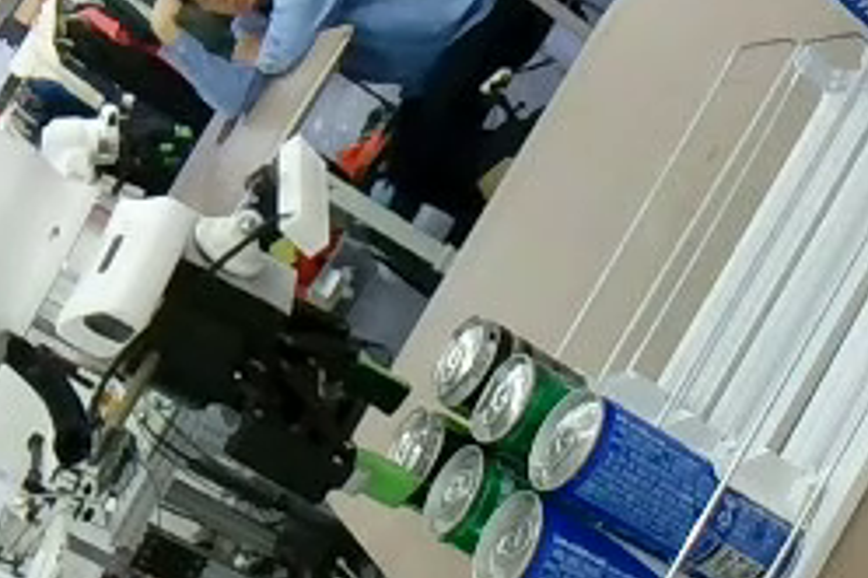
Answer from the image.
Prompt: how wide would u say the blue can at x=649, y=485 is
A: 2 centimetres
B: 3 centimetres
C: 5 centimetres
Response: C

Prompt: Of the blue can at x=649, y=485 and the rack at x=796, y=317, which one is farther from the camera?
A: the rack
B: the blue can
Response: A

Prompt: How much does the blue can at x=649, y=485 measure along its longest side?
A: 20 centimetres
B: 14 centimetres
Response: B

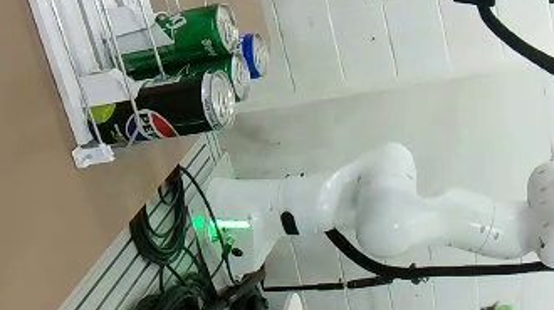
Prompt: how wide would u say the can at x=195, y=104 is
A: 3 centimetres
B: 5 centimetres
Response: B

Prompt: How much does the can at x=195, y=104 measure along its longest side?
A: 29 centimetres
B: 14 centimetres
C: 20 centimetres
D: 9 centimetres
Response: B

